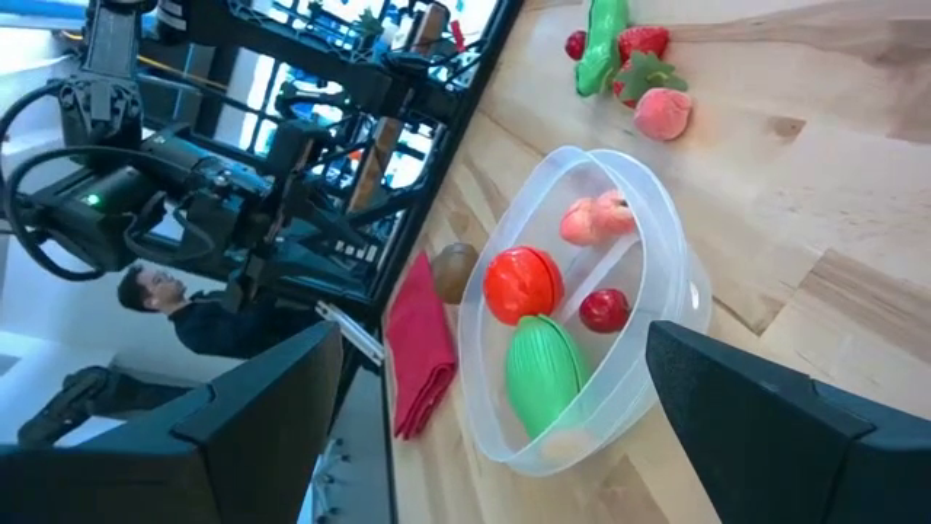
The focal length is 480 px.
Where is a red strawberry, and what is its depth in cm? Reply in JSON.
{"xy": [645, 38], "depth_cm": 31.5}
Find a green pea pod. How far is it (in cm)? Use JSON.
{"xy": [600, 64], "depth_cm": 35.2}
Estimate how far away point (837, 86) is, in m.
0.203
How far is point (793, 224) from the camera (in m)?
0.202
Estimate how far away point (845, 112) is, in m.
0.196
